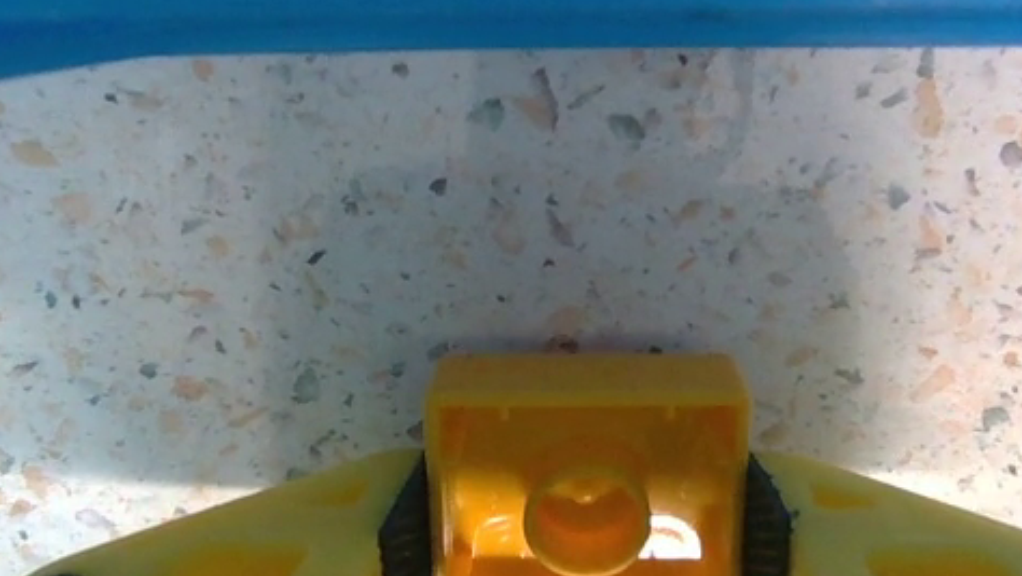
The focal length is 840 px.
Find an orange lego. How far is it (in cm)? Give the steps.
Pixel: (583, 471)
Endpoints: (432, 509), (740, 509)
Size in pixels = 740 - 432 = 308 px
Physical size ~ 3.2 cm
Distance from the camera = focal length * physical size / size in pixels = 840 * 3.2 / 308 = 8.7 cm
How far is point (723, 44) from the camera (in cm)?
8.6
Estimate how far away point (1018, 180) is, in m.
0.089
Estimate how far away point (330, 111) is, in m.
0.088
